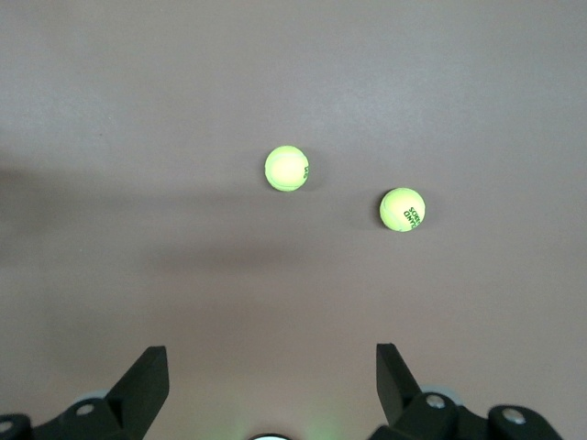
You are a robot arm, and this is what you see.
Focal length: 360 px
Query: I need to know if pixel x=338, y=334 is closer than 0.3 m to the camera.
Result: No
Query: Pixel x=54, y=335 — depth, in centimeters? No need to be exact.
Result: Roughly 66 cm
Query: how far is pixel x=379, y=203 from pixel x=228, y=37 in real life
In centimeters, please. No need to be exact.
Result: Roughly 35 cm
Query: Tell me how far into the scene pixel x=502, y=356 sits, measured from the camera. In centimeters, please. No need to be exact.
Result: Roughly 63 cm
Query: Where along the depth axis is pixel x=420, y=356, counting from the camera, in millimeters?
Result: Roughly 639 mm
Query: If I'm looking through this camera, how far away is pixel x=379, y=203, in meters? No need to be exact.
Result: Roughly 0.58 m
